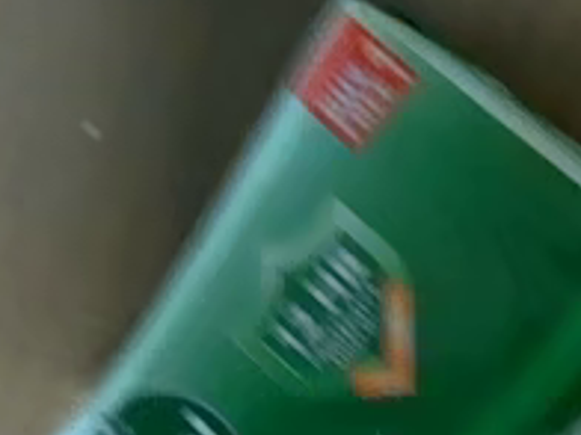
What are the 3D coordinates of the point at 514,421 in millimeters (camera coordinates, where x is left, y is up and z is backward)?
(-24, -21, -98)

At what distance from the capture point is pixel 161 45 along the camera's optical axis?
0.153 m

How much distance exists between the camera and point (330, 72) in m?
0.109

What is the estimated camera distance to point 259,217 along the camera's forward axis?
0.113 meters

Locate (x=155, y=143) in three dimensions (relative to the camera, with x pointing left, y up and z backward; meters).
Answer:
(0.021, 0.011, -0.155)

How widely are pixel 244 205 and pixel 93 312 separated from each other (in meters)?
0.058

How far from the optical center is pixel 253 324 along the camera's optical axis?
4.42 inches

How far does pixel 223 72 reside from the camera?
0.485ft

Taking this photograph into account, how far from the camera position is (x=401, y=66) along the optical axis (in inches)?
4.10

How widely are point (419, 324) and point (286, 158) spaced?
0.081 feet

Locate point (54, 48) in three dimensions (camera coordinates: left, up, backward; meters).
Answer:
(0.038, 0.027, -0.164)

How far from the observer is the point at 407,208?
0.103 metres

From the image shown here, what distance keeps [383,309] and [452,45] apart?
4.3cm

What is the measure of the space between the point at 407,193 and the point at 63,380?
87 millimetres

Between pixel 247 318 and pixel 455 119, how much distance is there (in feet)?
0.110

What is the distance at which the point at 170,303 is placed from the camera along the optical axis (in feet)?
0.393

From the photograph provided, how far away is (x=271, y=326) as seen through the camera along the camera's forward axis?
11.1 centimetres
